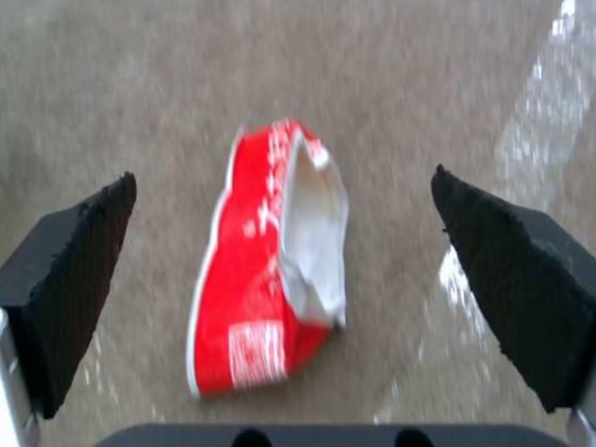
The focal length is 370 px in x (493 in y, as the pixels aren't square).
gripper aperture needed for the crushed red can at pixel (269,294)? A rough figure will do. 0.10 metres
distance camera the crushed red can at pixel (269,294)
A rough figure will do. 0.22 metres
